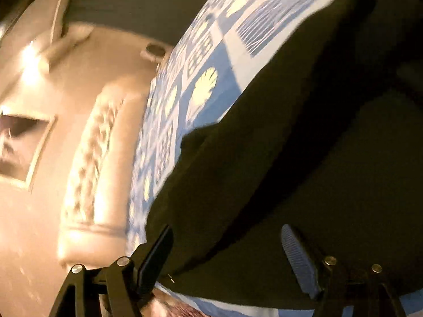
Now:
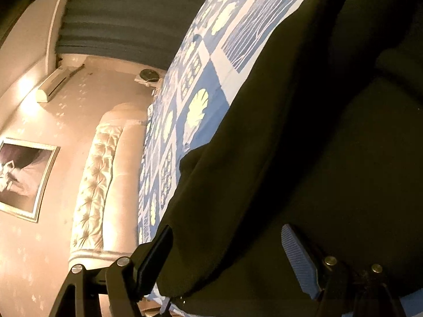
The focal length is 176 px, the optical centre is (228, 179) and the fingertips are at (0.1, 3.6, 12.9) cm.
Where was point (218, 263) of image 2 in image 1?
[211, 248]
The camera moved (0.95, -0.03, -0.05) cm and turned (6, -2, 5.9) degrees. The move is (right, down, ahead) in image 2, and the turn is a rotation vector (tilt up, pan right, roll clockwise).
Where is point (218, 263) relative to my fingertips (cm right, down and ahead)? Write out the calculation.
Match in image 1: (211, 248)
Lens distortion: small
Without the rotation = (211, 248) rotated by (-6, 2, -5.9) degrees = (225, 271)
Disparity in y = 271 - 263 = 8 px, too small to triangulate
Depth by eye ≈ 15.9 cm
Right of the camera ≈ -0.9 cm
Down from the camera ≈ 8.2 cm
Offset = (right, down, depth) - fingertips = (-0.9, 8.2, 15.9) - (0.1, 3.6, 12.9) = (-1.0, 4.6, 3.0) cm
Would the fingertips close on that exact spot? no
